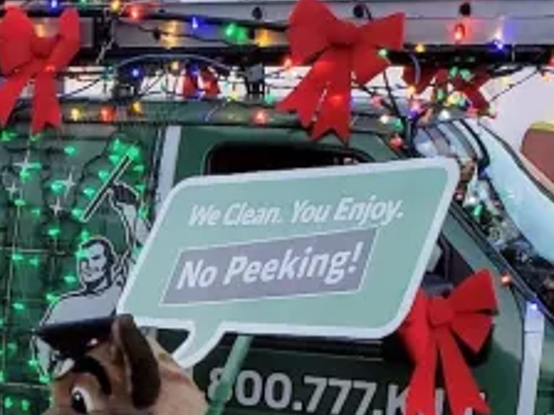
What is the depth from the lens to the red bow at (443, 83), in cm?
451.0
